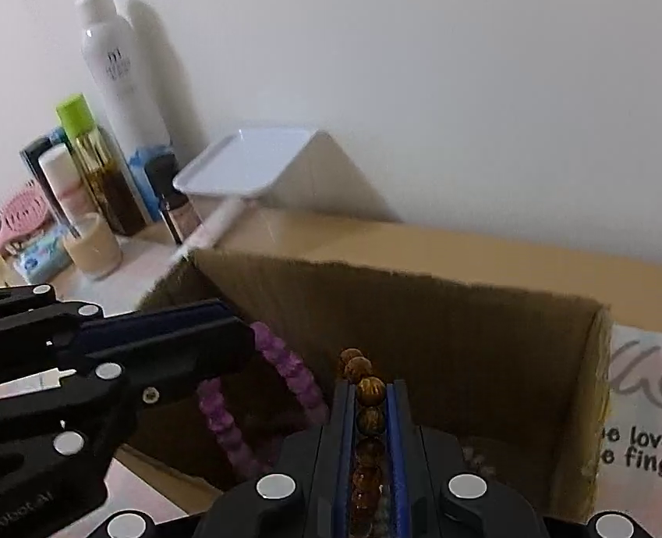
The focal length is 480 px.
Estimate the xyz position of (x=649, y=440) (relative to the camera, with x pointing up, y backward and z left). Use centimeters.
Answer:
(-9.2, -20.5, -17.0)

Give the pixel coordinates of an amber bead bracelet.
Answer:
(365, 410)

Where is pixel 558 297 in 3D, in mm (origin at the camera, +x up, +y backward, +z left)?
(-9, -144, -74)

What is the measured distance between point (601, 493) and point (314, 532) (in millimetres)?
197

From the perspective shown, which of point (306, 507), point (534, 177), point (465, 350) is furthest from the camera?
point (534, 177)

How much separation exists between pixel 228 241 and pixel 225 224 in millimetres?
17

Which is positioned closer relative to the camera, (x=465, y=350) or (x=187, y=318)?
(x=187, y=318)

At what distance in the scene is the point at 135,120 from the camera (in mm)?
407

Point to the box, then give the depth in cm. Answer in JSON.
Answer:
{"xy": [525, 347], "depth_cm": 16.4}

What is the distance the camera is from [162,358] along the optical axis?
0.13 metres

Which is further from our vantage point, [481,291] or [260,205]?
[260,205]

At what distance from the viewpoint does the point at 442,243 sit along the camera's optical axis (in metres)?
0.37

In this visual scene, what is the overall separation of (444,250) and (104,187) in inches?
12.87

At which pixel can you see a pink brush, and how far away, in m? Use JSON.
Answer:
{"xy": [19, 214], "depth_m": 0.529}

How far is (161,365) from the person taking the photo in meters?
0.13

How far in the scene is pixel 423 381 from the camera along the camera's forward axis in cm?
20.7

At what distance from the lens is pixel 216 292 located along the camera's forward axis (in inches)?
8.76

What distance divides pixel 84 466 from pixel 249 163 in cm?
30.1

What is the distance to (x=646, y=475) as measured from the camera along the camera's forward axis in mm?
191

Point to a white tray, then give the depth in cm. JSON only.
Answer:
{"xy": [245, 159], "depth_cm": 36.9}

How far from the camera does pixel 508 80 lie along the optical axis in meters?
0.29
